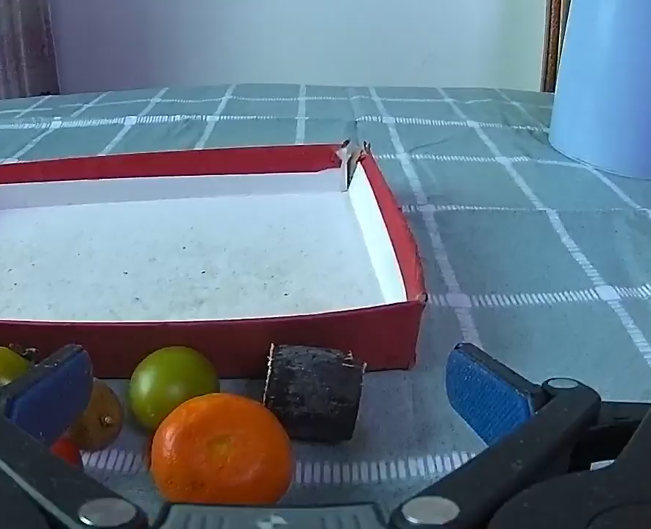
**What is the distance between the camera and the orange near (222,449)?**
I'd estimate 15.6 centimetres.

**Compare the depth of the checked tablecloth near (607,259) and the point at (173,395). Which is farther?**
The checked tablecloth near (607,259) is the farther one.

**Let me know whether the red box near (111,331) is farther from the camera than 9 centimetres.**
Yes.

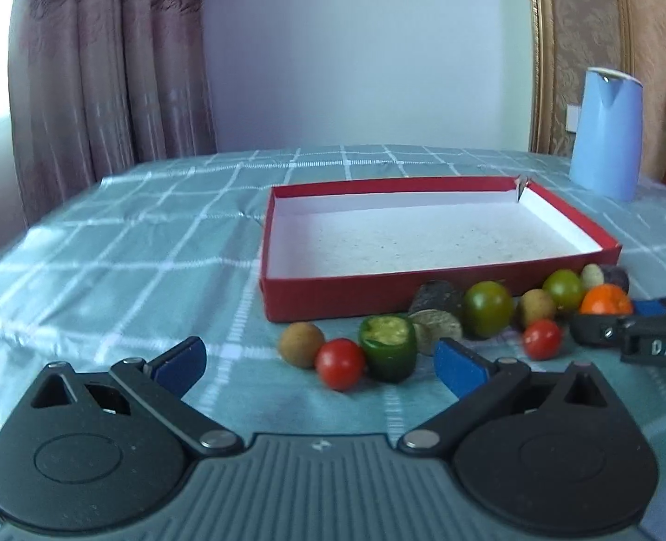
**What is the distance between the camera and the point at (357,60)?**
I'd estimate 105.3 centimetres.

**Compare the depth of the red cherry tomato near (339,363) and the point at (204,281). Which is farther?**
The point at (204,281) is the farther one.

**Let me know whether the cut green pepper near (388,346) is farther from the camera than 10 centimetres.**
Yes.

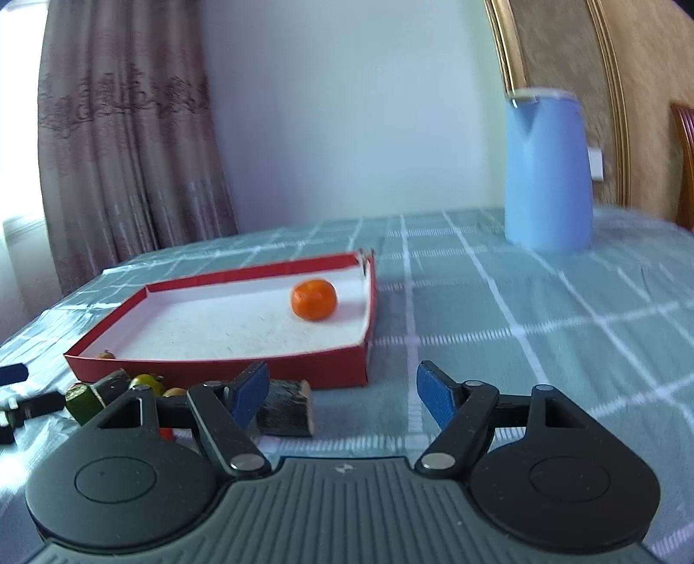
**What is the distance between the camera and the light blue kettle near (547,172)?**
I'd estimate 35.7 centimetres.

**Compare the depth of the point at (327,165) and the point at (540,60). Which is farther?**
The point at (327,165) is the farther one.

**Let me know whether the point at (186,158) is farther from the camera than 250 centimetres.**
No.

